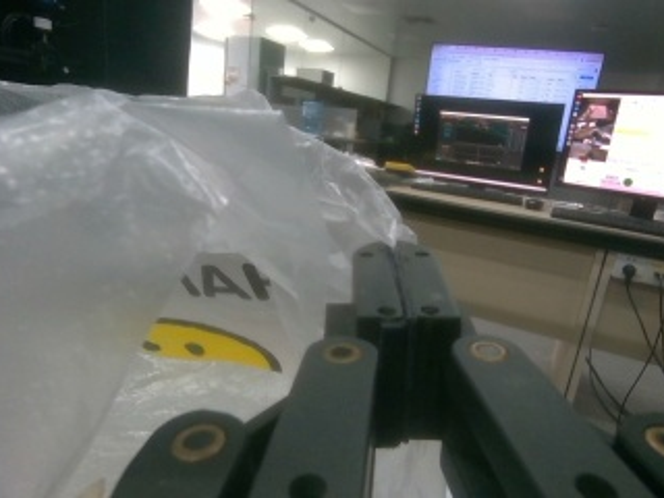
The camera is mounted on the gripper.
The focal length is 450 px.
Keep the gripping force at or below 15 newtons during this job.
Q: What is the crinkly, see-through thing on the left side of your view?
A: It looks like a clear plastic bag.
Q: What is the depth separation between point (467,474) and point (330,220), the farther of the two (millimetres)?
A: 82 mm.
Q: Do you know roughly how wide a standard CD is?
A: A standard CD is 12 centimetres across.
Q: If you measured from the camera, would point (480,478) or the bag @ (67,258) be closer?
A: Point (480,478).
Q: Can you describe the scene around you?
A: I'm in what looks like an office or lab, with my gripper in the foreground and some crinkled plastic on the left. Behind it, a long desk holds lit computer screens, and cables hang from a power outlet on the right. Ceiling lights are on in the background.
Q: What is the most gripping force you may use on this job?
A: I may use at most 15 newtons of gripping force.
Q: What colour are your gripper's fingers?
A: My gripper's fingers are dark grey.
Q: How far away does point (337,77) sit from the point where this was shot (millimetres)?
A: 5176 mm.
